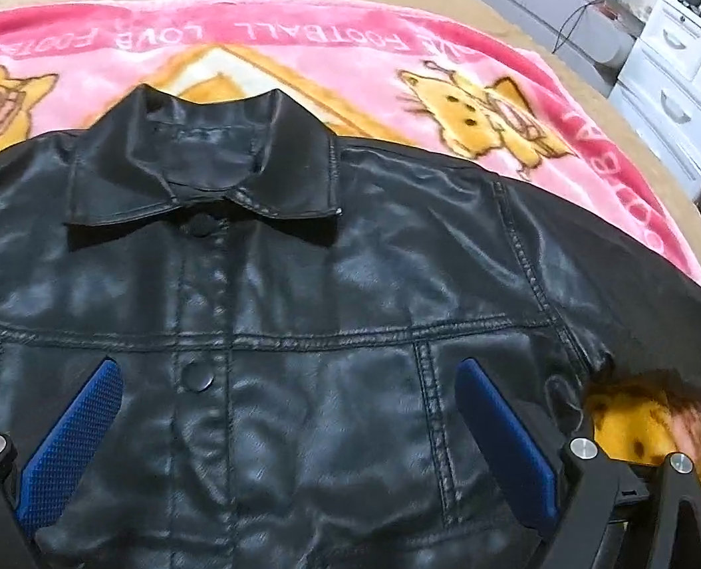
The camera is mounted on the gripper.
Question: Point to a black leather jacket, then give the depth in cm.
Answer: column 221, row 302, 21.9cm

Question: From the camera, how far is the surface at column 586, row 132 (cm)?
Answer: 43.7cm

